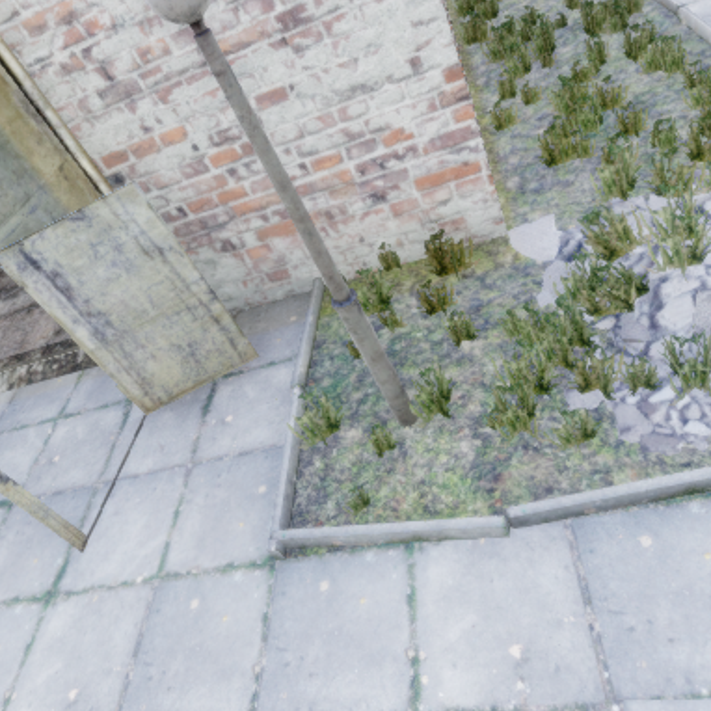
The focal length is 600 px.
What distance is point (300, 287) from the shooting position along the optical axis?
6.44 m

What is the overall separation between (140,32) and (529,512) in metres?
4.60

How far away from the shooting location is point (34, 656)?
4.64 m

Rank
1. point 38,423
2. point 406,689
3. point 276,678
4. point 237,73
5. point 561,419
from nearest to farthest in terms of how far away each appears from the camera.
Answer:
point 406,689 → point 276,678 → point 561,419 → point 237,73 → point 38,423

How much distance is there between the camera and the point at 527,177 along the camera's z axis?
6347 mm

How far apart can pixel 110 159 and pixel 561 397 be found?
4.46 meters

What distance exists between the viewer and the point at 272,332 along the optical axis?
20.4 ft

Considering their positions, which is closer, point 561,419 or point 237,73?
point 561,419

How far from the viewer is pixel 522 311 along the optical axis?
16.6ft

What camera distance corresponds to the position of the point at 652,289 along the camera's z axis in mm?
4459

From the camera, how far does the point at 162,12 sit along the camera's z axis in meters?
2.55

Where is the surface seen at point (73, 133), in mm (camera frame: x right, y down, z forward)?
(-2563, -2035, 5240)

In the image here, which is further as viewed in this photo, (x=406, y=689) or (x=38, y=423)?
(x=38, y=423)

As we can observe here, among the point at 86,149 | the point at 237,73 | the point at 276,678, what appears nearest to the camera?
the point at 276,678

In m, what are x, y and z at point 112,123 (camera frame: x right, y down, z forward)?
(-2.18, -2.09, 5.16)

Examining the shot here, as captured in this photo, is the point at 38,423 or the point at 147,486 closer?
the point at 147,486

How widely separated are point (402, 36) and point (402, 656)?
4.35 meters

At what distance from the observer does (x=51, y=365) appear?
7.39 metres

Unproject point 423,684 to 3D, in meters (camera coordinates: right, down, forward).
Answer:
(0.38, 1.79, 3.49)

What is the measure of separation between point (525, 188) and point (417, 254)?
1407 mm

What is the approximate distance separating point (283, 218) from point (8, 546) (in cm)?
389

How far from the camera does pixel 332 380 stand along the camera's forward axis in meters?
5.39

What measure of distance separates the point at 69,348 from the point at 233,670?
4.84 metres
